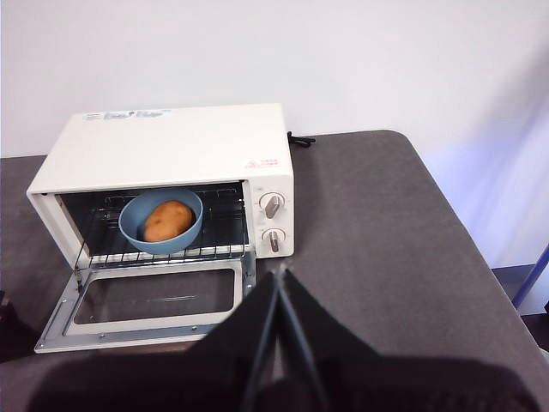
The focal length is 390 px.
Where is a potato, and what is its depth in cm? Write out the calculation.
Pixel: (166, 220)
Opposite edges: (144, 229), (192, 210)
Size in pixels = √((192 − 144)² + (229 − 210)²) = 52 px
Physical size ≈ 7.3 cm
Distance = focal length × physical size / size in pixels = 390 × 7.3 / 52 = 54.8 cm
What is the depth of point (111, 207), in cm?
65.2
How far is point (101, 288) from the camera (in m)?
0.64
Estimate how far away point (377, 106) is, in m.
0.95
